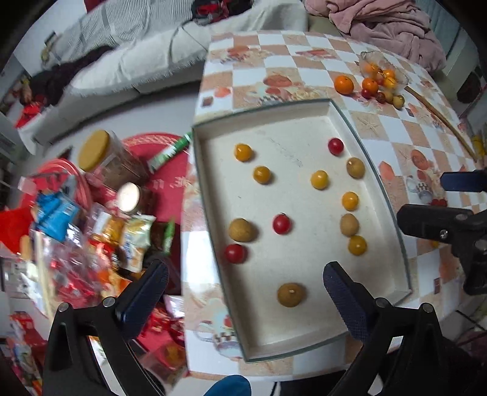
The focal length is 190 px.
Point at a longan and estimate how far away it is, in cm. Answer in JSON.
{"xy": [241, 230], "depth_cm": 19.3}
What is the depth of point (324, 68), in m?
0.296
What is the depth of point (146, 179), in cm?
46.9
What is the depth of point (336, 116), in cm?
23.3
